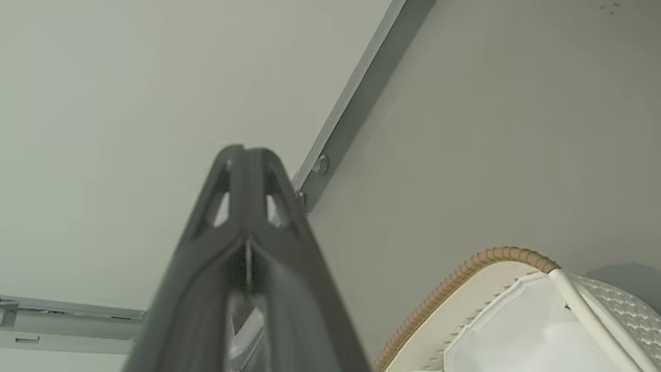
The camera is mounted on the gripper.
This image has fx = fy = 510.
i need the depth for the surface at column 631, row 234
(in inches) It's 20.4 inches away.
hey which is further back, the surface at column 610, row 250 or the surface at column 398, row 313 That would be the surface at column 398, row 313.
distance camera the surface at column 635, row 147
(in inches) I'd estimate 20.7 inches.
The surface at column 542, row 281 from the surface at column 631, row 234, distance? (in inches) About 4.4 inches, straight-line.
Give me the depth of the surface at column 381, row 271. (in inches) Somewhere near 31.6 inches.
